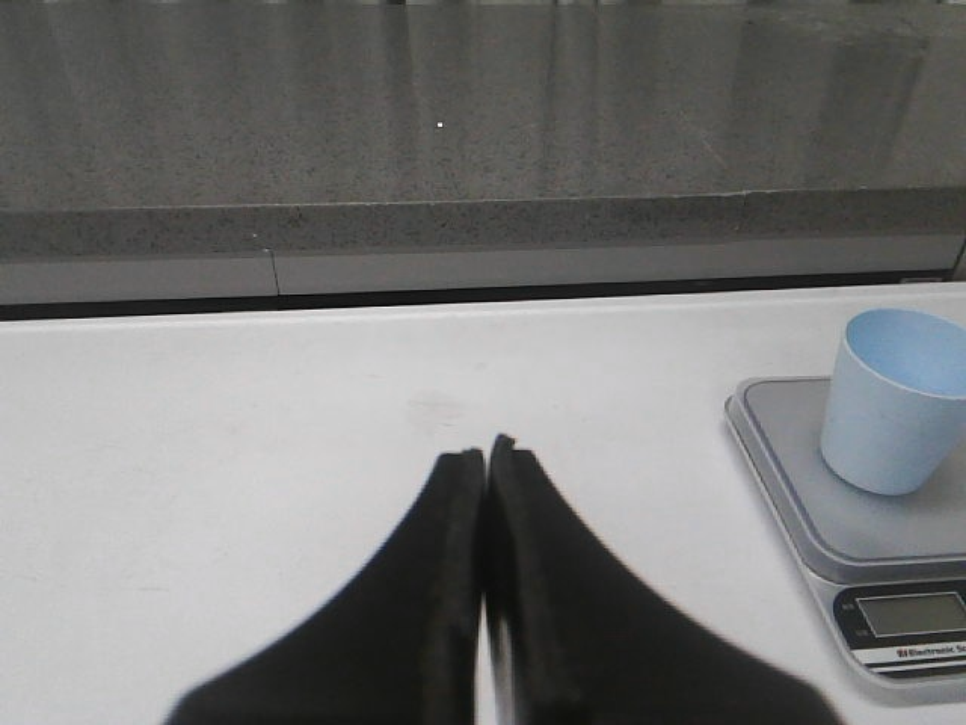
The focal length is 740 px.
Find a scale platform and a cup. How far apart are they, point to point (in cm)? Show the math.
Scale platform: at (880, 559), depth ≈ 37.8 cm
Cup: at (894, 423), depth ≈ 37.5 cm
Offset across the image ≈ 6.9 cm
Depth offset = 37.8 - 37.5 = 0.3 cm
Straight-line distance = √(offset across the image² + depth offset²) = √(6.9² + 0.3²) = 6.9 cm
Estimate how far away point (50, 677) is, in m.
0.355
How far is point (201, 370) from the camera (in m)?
0.542
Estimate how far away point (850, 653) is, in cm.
35.5
